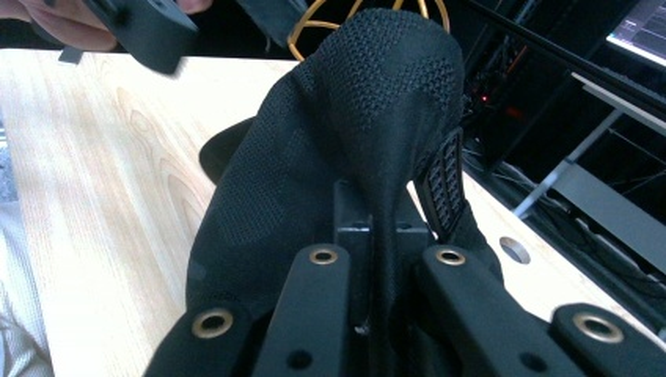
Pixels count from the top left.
<question>How do the cap at x=352, y=101 and the point at x=245, y=187 compare, which is closer to the camera?</question>
<answer>The cap at x=352, y=101</answer>
<question>The point at x=30, y=250 is how far from the camera?</question>
<answer>26.9 cm</answer>
<question>depth from camera for the point at x=294, y=215</question>
<answer>10.7 cm</answer>
<question>Check if the point at x=124, y=55 is closer to camera than the point at x=311, y=107.</question>
<answer>No</answer>
<question>Tell me if the point at x=22, y=267 is nearer to the camera than 60 cm.</question>
<answer>Yes</answer>
<question>How far does the point at x=311, y=107 sit from the cap at x=352, y=101?</question>
<answer>2.2 cm</answer>
<question>What's the depth of the point at x=446, y=204 in this frame?</question>
<answer>11.6 cm</answer>
